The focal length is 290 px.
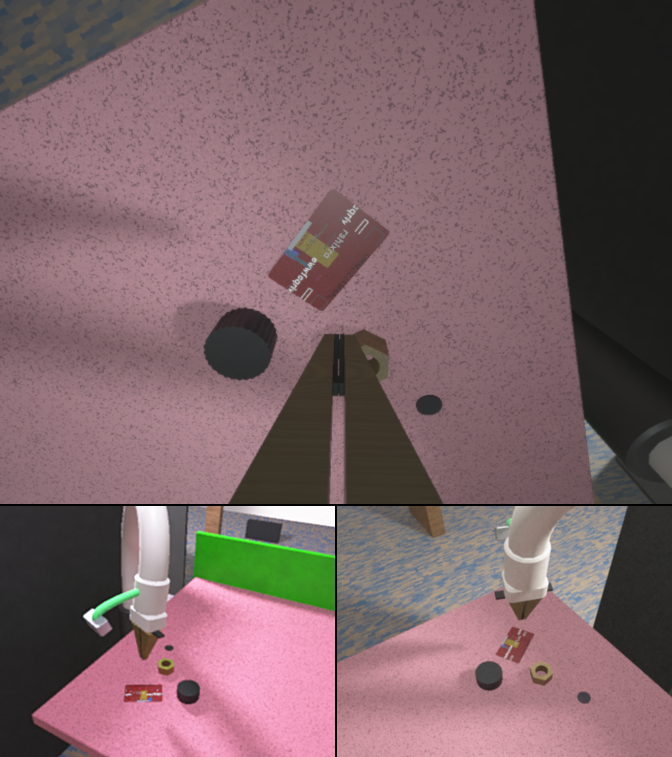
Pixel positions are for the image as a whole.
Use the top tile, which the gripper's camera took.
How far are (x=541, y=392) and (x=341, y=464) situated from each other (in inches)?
8.32

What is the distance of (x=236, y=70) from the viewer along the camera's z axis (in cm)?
17.6

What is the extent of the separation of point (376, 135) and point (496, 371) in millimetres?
227

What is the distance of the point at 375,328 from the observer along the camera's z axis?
0.792 ft

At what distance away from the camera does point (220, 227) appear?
8.35 inches

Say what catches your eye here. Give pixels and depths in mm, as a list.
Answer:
- nut (376, 350): 225 mm
- cap (240, 345): 218 mm
- card (328, 252): 217 mm
- coin (428, 404): 269 mm

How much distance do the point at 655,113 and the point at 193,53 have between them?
65.1 centimetres

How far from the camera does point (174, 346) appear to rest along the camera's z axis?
9.90 inches

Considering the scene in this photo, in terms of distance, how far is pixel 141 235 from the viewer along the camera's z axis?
0.707 feet

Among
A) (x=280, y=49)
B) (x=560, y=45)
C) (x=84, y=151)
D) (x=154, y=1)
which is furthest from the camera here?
(x=154, y=1)

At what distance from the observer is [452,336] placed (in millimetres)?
243

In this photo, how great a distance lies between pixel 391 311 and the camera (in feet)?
0.772

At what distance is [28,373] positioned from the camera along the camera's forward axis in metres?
0.266

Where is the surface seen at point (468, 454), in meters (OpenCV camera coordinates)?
(0.137, 0.209, 0.295)

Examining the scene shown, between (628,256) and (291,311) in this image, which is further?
(628,256)

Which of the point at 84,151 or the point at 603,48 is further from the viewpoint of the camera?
the point at 603,48

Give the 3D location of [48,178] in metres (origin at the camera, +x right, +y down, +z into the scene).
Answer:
(-0.203, -0.051, 0.201)

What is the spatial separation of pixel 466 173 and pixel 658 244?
0.589 meters
